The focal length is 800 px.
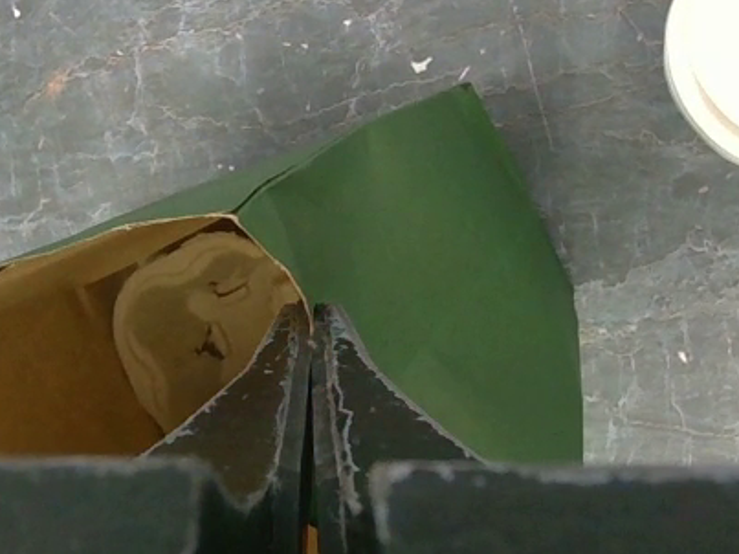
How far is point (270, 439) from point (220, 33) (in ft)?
1.26

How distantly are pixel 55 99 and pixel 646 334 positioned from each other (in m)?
0.36

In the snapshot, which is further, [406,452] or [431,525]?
[406,452]

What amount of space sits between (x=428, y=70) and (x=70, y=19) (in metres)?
0.23

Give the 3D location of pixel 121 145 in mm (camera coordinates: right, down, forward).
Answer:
(-147, -78, 457)

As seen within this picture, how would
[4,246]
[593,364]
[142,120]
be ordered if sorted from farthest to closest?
[4,246] > [142,120] > [593,364]

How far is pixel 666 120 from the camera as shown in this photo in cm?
36.0

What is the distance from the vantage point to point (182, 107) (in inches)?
17.40

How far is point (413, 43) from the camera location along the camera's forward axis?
15.54 inches

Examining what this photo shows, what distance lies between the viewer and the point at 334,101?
411 mm

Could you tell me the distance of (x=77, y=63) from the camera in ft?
1.52

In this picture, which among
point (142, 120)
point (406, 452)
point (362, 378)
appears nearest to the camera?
point (406, 452)

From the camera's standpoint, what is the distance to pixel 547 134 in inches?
14.86

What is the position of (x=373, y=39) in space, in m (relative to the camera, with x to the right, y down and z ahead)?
(0.001, -0.122, 0.402)

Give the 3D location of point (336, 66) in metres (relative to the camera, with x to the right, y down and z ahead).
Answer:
(-0.018, -0.110, 0.410)

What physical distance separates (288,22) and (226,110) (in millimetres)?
59

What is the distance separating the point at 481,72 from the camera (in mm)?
385

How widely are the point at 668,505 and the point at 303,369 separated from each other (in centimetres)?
7.7

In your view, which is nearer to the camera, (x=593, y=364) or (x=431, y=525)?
(x=431, y=525)

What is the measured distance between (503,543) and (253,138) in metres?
0.41

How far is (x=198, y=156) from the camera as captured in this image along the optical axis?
440 millimetres

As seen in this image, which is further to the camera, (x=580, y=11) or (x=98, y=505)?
(x=580, y=11)

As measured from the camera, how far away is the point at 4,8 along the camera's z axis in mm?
480
